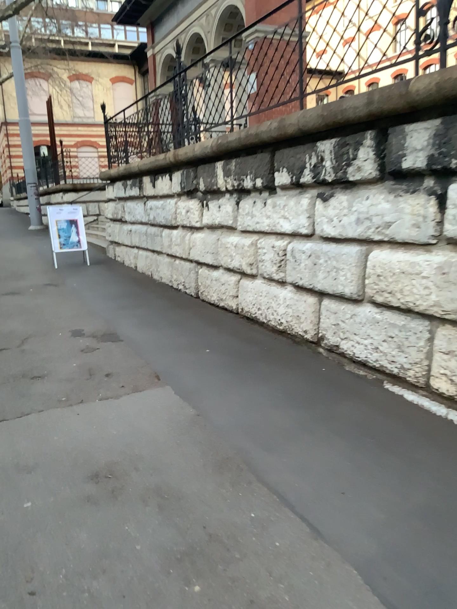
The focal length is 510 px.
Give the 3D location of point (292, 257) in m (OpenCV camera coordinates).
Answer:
(0.59, -0.37, 4.61)

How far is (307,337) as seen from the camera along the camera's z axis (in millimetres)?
4477

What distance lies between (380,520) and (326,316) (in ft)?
7.16

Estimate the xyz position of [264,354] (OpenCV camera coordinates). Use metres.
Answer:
(0.32, 0.49, 4.38)

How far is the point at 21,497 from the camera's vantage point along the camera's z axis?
2.45 meters

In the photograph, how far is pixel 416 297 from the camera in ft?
10.8

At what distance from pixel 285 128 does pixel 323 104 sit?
1.87ft

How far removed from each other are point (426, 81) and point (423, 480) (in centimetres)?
224

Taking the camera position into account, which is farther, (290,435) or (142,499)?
(290,435)

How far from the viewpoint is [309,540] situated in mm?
2107

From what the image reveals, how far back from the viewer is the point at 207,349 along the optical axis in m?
4.56

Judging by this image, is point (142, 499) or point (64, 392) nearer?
point (142, 499)

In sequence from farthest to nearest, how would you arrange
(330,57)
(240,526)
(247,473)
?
1. (330,57)
2. (247,473)
3. (240,526)

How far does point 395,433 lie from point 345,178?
78.1 inches

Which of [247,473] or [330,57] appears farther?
[330,57]

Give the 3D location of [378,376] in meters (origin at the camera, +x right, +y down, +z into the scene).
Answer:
(1.10, 0.57, 3.72)

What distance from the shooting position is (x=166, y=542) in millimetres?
2119

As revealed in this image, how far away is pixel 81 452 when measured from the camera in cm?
286

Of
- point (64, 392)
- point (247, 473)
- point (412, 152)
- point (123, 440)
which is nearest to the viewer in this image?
point (247, 473)

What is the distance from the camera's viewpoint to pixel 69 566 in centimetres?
200

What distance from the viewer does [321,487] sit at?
2455 mm

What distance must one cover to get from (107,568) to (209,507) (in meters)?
0.54

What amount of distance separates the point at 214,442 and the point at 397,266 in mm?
1691
